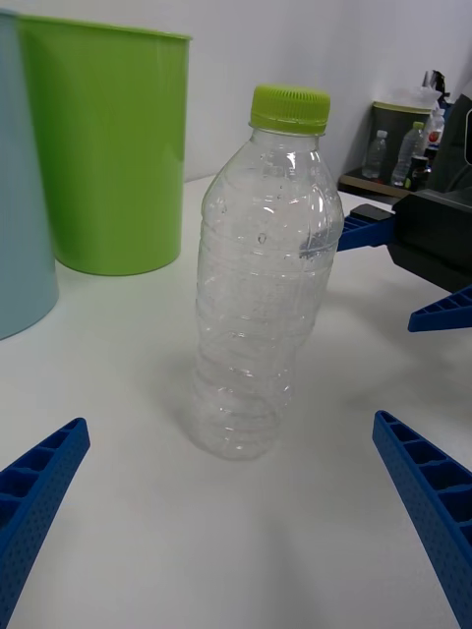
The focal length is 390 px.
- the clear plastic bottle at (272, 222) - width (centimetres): 6.1
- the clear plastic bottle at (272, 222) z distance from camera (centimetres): 15.4
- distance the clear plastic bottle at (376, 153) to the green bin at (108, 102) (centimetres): 131.0
